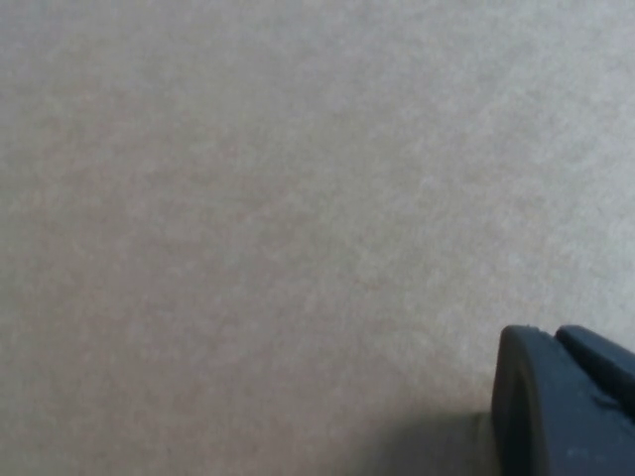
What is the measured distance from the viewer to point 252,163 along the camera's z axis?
0.450 feet

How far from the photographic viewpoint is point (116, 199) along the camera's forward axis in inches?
5.16

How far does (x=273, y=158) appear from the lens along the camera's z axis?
0.138m

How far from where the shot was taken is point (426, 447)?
10.2 centimetres

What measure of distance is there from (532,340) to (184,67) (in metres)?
0.108

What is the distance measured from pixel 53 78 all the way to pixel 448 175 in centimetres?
10.2

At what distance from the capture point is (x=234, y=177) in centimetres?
13.5

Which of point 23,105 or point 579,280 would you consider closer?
point 579,280

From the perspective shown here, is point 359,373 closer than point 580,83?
Yes

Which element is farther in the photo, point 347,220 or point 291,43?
point 291,43

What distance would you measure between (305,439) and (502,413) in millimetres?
37

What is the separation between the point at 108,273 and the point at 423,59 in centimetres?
9.7

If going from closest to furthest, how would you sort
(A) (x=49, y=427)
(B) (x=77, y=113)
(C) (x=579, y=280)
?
(A) (x=49, y=427), (C) (x=579, y=280), (B) (x=77, y=113)

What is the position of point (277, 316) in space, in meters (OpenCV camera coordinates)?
(-0.008, 0.014, 0.114)

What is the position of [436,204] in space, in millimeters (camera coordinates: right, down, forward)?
(25, -9, 131)

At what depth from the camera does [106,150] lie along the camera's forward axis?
140mm

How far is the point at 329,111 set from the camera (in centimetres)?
14.8

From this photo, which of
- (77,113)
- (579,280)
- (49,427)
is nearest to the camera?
(49,427)

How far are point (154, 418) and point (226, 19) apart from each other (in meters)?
0.114

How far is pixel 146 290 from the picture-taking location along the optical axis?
11.8 cm

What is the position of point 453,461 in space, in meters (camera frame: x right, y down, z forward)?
(0.022, 0.037, 0.102)

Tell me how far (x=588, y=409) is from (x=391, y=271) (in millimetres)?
47

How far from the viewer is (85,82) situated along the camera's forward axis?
153mm
